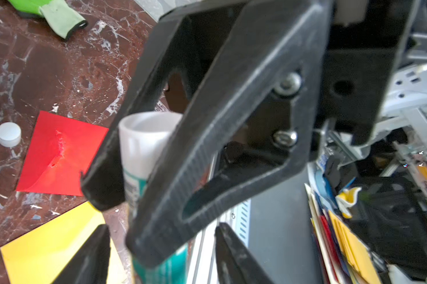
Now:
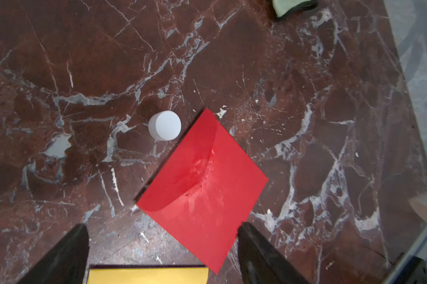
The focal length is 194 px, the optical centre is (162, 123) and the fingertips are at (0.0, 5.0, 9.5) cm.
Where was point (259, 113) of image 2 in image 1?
[84, 96]
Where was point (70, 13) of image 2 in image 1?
out of view
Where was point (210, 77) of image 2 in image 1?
[34, 92]
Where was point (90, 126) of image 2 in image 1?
out of view
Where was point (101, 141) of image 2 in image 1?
out of view
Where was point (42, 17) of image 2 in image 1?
out of view
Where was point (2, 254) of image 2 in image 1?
out of view
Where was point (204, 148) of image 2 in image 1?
[52, 133]
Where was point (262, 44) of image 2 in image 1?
[63, 57]
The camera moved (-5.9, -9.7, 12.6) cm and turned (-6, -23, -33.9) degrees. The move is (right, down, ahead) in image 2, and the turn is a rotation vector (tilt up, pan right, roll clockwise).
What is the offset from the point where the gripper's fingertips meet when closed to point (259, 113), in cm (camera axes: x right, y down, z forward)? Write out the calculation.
Same point in image 1: (84, 96)
Lens distortion: small
Without the rotation = (84, 96) rotated by (6, 23, 33.9) degrees = (193, 62)
Disparity in x = 193 - 259 = -66 px
Pixels from centre = 193 - 162 = 31 px
Depth = (focal length · move right - pixels from centre · move ahead) / disparity = (194 · (-5.9) - 31 · 12.6) / (-66) = (-1144.6 - 390.6) / (-66) = -1535.2 / (-66) = 23.3 cm
Right of the camera = (x - centre x) · depth / focal length = (259 - 162) · 23.3 / 194 = 11.7 cm
Down from the camera = (y - centre y) · depth / focal length = (113 - 123) · 23.3 / 194 = -1.2 cm
Offset = (right, down, depth) - fingertips = (11.7, -1.2, 23.3) - (0.0, 5.0, 9.5) = (11.7, -6.2, 13.8) cm
Between the fingers? no
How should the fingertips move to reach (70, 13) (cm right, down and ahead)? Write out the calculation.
Same point in image 1: out of view, so can't triangulate
Depth by eye ≈ 16.2 cm
Right of the camera ≈ -7.7 cm
Down from the camera ≈ -8.6 cm
Offset = (right, down, depth) - fingertips = (-7.7, -8.6, 16.2) - (0.0, 5.0, 9.5) = (-7.7, -13.6, 6.7) cm
Between the fingers? no
